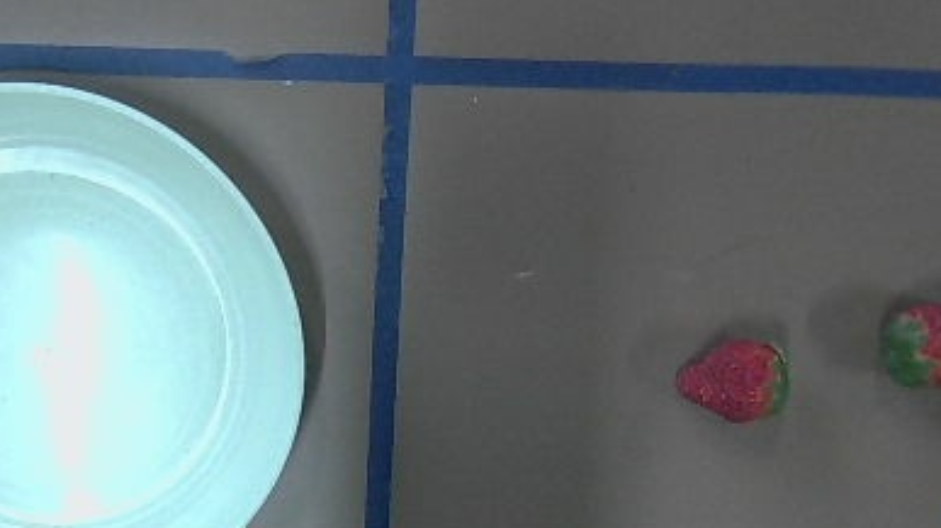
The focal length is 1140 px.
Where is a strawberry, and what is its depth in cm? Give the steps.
Position in the image: (735, 380)
Endpoints: (677, 380), (789, 380)
Apparent span = 789 − 677 = 112 px
Physical span ≈ 3.9 cm
Depth = focal length × physical span ÷ apparent span = 1140 × 3.9 ÷ 112 = 39.7 cm
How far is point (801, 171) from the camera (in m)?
0.419
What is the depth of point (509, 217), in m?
0.425
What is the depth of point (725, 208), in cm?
42.3
